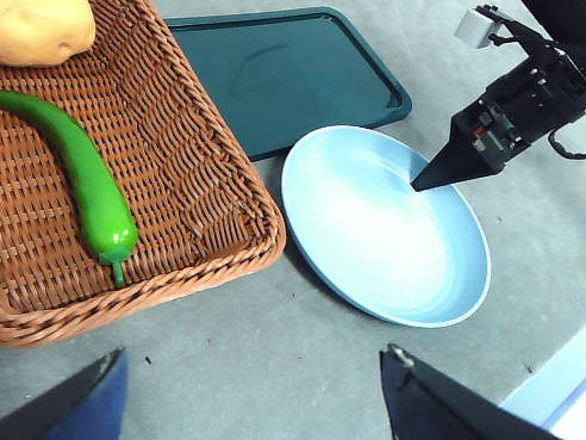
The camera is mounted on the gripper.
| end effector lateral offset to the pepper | 107 millimeters left |
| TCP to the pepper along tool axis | 214 millimeters |
